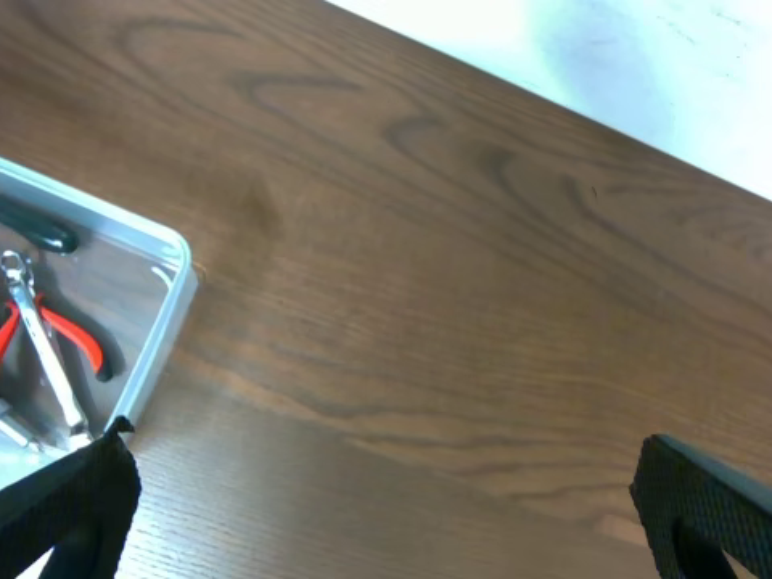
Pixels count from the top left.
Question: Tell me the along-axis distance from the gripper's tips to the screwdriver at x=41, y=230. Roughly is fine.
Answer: 0.30m

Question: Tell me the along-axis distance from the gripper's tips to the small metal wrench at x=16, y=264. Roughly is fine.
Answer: 0.30m

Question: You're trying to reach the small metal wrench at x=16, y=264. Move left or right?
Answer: left

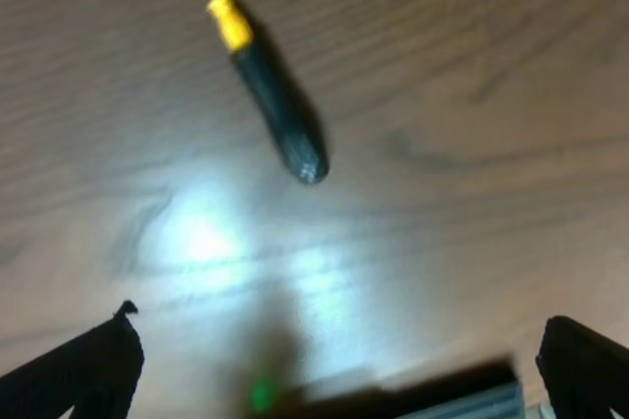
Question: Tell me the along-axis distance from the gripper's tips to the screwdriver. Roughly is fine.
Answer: 0.13m

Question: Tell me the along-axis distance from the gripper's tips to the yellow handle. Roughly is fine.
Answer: 0.13m

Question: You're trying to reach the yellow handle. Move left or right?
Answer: left

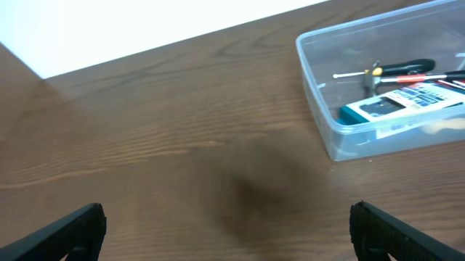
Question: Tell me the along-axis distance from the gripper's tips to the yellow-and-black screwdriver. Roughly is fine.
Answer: 0.31m

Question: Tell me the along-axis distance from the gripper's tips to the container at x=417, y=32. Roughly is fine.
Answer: 0.33m

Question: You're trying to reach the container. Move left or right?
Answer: right

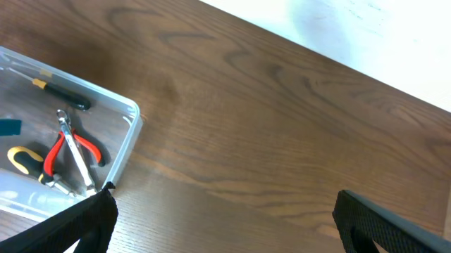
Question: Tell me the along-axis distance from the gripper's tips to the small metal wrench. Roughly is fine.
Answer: 0.28m

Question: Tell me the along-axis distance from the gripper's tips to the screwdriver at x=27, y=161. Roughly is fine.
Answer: 0.22m

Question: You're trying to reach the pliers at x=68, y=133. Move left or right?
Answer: left

